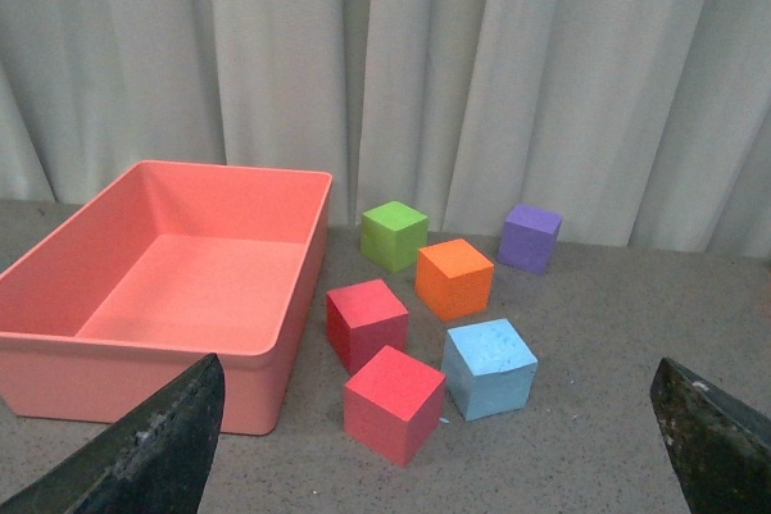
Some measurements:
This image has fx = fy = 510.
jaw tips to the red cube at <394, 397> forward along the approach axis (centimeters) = 21.6
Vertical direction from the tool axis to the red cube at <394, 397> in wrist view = down
